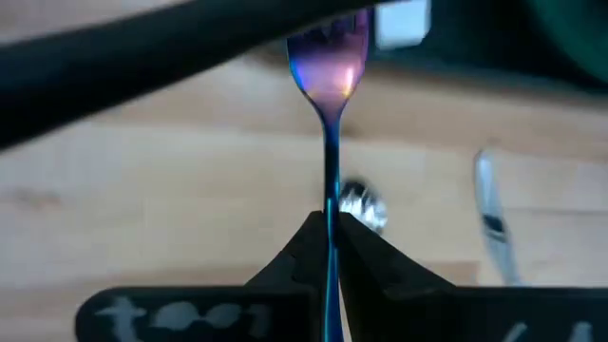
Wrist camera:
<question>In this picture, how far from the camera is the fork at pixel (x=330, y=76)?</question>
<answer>~9.7 cm.</answer>
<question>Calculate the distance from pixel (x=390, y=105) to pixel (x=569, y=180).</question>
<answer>~18.2 cm.</answer>
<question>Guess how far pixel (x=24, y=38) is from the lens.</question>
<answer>~18.6 cm.</answer>
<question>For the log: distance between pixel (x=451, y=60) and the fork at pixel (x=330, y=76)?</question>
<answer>~18.4 cm.</answer>
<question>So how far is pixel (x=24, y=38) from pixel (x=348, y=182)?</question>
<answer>~22.4 cm.</answer>
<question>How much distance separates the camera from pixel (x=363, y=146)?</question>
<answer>~23.2 cm.</answer>
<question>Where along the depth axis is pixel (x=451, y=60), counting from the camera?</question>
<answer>~23.6 cm.</answer>
